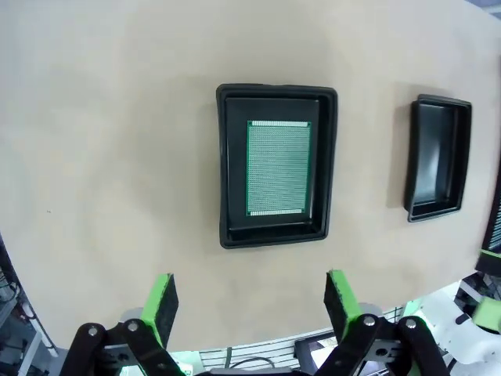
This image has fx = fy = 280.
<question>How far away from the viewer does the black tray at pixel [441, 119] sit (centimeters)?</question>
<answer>36.9</answer>
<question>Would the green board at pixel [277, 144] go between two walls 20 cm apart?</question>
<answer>Yes</answer>
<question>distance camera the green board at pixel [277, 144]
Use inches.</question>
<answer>13.3</answer>
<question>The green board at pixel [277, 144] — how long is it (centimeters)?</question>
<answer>11.8</answer>
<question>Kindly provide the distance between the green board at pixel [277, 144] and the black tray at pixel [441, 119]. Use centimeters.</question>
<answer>28.0</answer>
